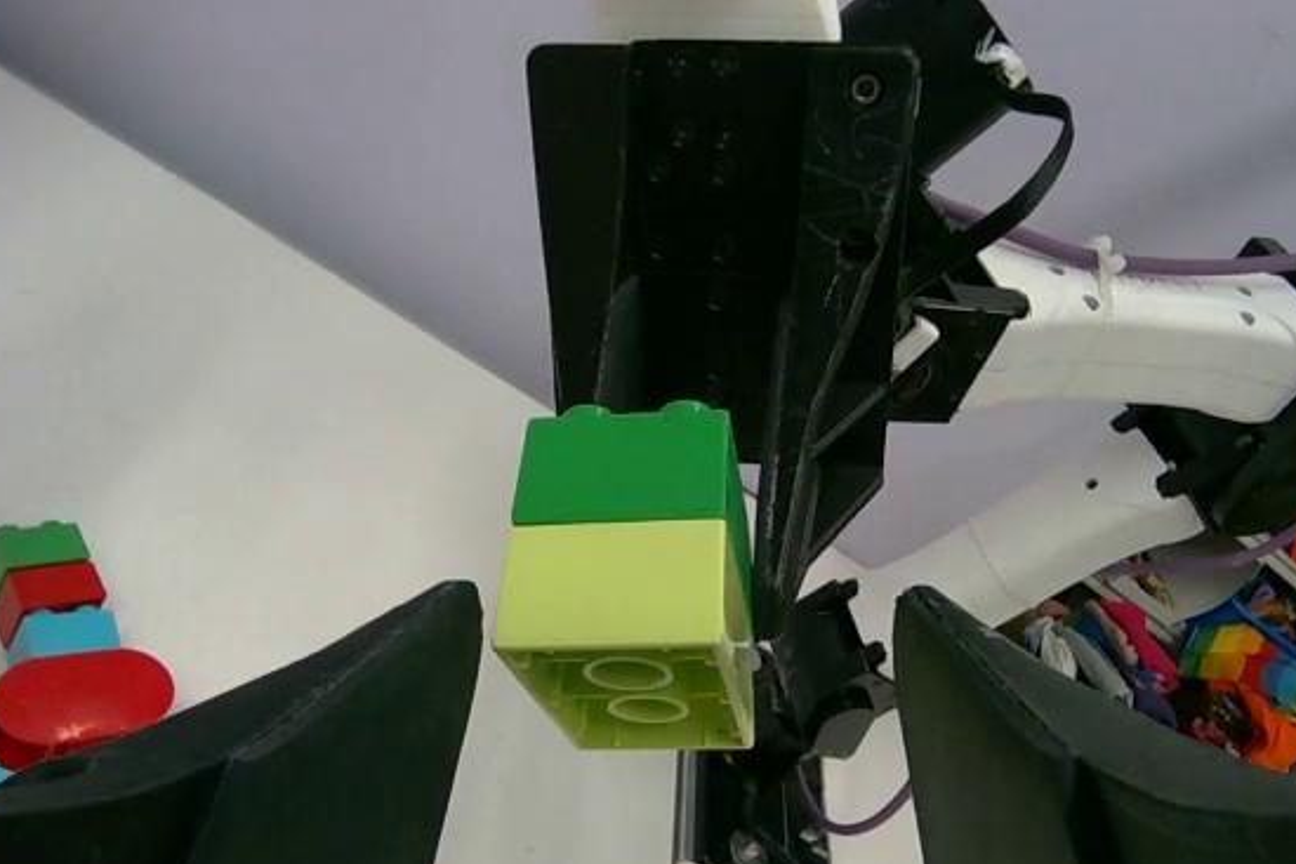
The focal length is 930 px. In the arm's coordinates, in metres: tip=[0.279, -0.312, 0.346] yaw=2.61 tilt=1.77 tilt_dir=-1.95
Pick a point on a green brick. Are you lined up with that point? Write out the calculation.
Green brick: at (20, 547)
Where the gripper would land if lowered straight down: (680, 602)
Offset right in the picture ≈ -0.142 m
Offset up in the picture ≈ 0.183 m
Picture right, in the arm's axes = (cos(yaw), sin(yaw)) = (cos(2.61), sin(2.61)) = (-0.862, 0.507)
Picture up, in the arm's axes = (-sin(yaw), cos(yaw)) = (-0.507, -0.862)
Move = offset right * picture right + offset up * picture up = -0.142 * (-0.862, 0.507) + 0.183 * (-0.507, -0.862) = (0.030, -0.230) m
New position = tip + move = (0.279, -0.312) + (0.030, -0.230) = (0.309, -0.542) m
Distance to move = sqrt(0.030^2 + (-0.230)^2) = 0.232 m
Lined up (within 0.02 m)? 0.232 >= 0.02, so no
